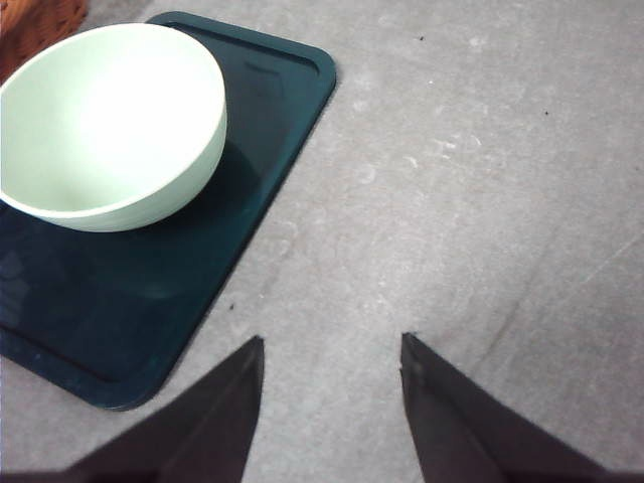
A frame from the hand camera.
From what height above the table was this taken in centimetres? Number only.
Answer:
24.4
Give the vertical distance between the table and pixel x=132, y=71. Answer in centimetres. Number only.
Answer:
3.9
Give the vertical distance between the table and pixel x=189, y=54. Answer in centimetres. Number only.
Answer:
5.4
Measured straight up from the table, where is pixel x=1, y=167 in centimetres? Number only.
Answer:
5.4
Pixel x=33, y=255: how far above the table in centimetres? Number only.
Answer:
0.0
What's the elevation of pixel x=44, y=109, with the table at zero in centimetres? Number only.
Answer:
4.4
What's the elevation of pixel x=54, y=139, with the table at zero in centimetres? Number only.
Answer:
3.1
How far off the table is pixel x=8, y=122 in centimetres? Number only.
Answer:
5.5
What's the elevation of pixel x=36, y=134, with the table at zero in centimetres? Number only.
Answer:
4.0
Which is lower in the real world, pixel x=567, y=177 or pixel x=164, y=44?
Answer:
pixel x=567, y=177
